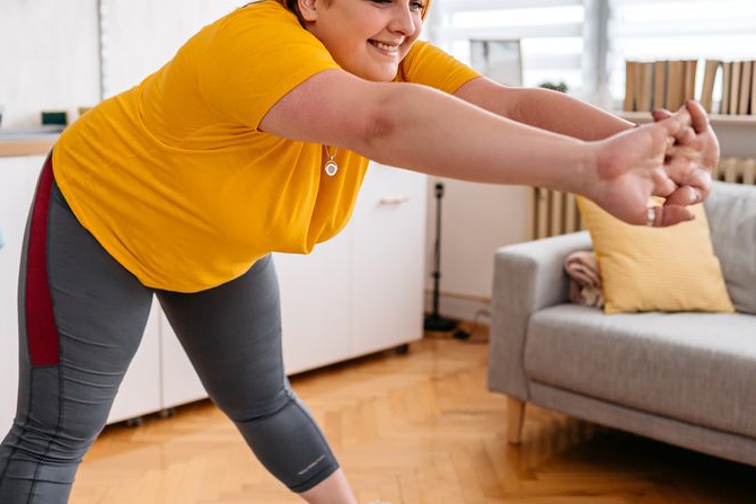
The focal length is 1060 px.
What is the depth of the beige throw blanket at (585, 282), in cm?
282.6
